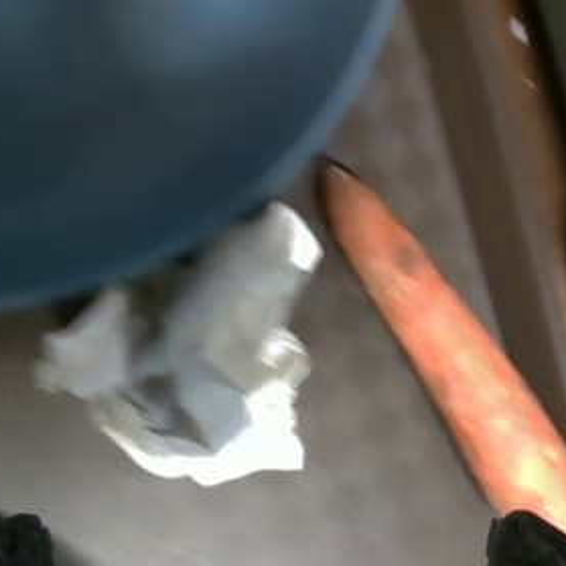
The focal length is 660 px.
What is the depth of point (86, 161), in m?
0.16
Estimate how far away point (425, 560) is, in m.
0.20
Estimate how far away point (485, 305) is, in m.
0.20
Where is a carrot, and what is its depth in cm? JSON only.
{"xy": [526, 467], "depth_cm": 18.4}
